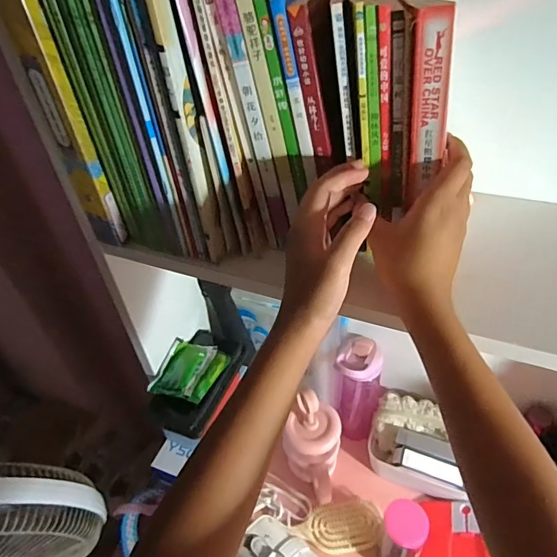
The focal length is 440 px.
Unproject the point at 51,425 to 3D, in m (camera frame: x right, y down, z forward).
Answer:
(-0.729, 0.471, 1.436)

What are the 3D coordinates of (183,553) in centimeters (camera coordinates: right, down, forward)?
(-6.2, 18.0, 29.1)

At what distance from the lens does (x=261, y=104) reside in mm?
362

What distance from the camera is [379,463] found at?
731 mm

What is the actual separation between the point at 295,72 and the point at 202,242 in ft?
0.56

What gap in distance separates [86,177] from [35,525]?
0.43 meters

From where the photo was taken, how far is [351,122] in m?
0.36

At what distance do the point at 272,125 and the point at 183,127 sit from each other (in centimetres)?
7.4

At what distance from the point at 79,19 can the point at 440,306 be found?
335mm

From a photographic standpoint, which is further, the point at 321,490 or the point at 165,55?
the point at 321,490

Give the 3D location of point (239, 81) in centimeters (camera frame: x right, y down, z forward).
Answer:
(-3.0, -15.5, 35.2)

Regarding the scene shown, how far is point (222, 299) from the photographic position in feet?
2.29

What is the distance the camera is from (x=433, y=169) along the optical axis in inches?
13.66

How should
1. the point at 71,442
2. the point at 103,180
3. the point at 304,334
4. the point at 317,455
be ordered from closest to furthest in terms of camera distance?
1. the point at 304,334
2. the point at 103,180
3. the point at 317,455
4. the point at 71,442

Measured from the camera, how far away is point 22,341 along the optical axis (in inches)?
58.46

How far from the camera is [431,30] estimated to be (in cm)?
29.7

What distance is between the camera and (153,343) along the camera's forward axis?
0.63 m

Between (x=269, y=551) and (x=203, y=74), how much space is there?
50.7 cm

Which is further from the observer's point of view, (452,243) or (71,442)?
(71,442)

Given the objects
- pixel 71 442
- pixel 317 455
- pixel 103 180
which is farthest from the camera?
pixel 71 442

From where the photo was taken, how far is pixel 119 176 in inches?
16.50

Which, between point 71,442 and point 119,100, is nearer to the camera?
point 119,100

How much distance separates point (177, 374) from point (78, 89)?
389 millimetres
